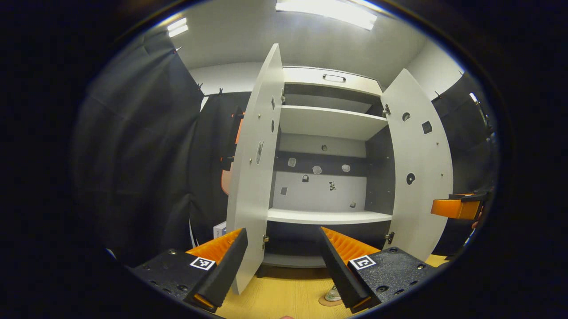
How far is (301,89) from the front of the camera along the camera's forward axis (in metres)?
0.587

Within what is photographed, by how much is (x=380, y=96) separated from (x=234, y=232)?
777mm

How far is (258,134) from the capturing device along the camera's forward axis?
26.4 cm

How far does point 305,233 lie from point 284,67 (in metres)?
0.931

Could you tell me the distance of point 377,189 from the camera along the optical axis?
0.554m

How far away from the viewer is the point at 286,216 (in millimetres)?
447

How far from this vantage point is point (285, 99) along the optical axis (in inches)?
26.65

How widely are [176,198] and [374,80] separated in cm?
135.8

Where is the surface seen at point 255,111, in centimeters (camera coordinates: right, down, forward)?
(-4.8, -9.9, 23.0)

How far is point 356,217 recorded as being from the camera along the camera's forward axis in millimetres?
460

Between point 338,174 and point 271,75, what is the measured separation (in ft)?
1.991

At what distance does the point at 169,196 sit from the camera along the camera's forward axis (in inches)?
23.44

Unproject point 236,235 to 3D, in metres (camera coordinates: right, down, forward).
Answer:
(-0.049, 0.087, 0.124)

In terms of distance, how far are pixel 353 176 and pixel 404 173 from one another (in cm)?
33.7

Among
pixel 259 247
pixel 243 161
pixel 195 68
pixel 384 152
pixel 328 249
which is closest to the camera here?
pixel 328 249

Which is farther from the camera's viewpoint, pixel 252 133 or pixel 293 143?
pixel 293 143

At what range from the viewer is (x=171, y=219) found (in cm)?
55.4

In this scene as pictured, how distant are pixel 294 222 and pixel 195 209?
27.72 inches

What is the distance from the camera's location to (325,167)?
0.709 meters

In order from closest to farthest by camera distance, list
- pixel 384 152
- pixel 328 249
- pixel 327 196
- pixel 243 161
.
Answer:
pixel 328 249 → pixel 243 161 → pixel 384 152 → pixel 327 196

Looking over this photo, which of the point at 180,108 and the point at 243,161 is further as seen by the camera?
the point at 180,108

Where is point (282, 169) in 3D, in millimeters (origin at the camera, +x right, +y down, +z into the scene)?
(-3, 41, 719)
